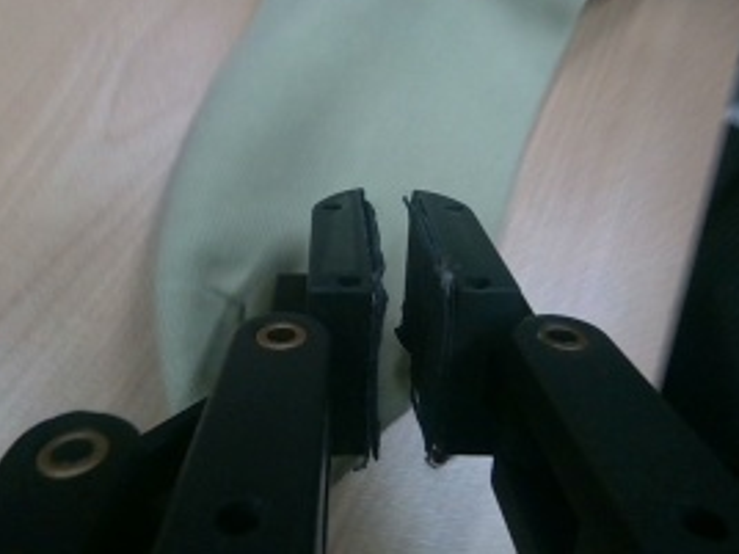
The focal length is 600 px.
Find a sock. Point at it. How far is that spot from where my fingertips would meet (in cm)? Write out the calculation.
Where the fingertips would meet: pixel (382, 263), depth ≈ 11.4 cm
Sock: pixel (395, 70), depth ≈ 13.7 cm
Ahead = object depth - fingertip depth = 13.7 - 11.4 = 2.3 cm
Right of the fingertips ≈ 0.5 cm
Down from the fingertips ≈ -4.3 cm
Distance = √(ahead² + right² + down²) = √(2.3² + 0.5² + (-4.3)²) = 4.9 cm
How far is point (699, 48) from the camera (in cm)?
16.7
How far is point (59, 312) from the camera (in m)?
0.115
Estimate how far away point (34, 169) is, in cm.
12.6
